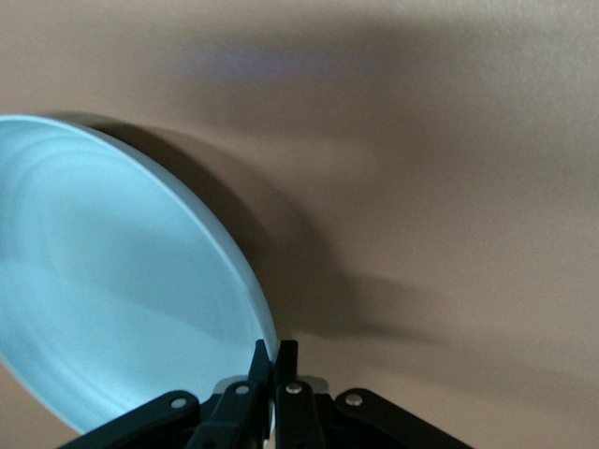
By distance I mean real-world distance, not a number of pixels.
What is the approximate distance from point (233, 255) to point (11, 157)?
11.1 centimetres

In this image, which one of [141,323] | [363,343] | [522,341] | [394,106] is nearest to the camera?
[394,106]

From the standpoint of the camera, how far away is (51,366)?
210 millimetres

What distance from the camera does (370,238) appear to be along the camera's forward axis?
142mm

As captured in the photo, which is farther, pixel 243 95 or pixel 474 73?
pixel 243 95

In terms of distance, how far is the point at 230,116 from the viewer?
136mm

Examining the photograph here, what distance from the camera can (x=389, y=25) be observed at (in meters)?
0.110

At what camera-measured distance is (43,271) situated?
0.636ft

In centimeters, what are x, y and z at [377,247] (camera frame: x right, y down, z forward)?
(3.0, 0.8, 14.3)

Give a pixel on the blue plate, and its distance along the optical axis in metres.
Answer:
(112, 281), 0.186 metres

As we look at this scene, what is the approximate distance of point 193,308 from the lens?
0.178 meters

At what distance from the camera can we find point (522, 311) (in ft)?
0.451

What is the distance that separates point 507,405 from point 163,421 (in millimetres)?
143

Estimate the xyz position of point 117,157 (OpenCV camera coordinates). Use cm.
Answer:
(-7.6, -2.8, 14.8)

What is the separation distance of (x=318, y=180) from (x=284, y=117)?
0.026 metres

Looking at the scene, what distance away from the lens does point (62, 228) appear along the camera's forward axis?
17.9cm

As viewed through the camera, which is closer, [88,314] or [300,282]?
[300,282]

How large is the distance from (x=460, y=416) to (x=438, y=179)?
0.117 metres
